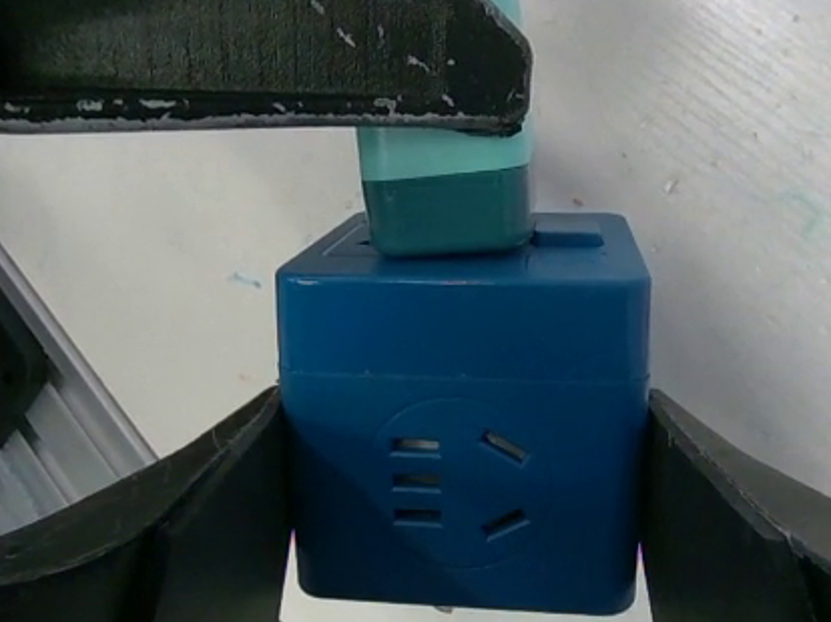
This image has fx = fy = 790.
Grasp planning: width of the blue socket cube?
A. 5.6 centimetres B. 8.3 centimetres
A. 5.6 centimetres
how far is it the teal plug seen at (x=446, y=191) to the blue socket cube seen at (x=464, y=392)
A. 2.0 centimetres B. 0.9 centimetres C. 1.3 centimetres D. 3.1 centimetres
D. 3.1 centimetres
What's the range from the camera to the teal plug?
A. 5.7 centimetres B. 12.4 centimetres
B. 12.4 centimetres
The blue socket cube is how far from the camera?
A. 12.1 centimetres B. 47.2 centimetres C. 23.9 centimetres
A. 12.1 centimetres
